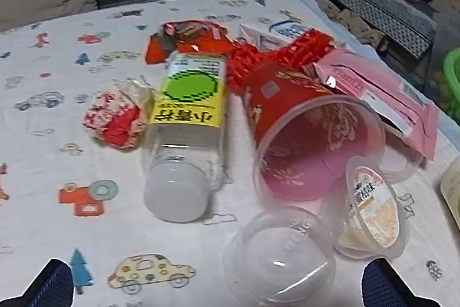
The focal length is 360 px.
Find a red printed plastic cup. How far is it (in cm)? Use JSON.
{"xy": [307, 129], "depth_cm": 28.8}
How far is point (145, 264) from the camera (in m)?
0.214
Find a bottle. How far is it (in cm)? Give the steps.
Pixel: (187, 116)
Edge pixels: (144, 136), (222, 139)
Size in the image = sqrt((222 - 144)^2 + (139 - 136)^2) = 78 px
Physical size ≈ 5.5 cm
Depth = focal length * physical size / size in the image = 360 * 5.5 / 78 = 25.4 cm
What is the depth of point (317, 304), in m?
0.195
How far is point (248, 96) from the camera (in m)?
0.275
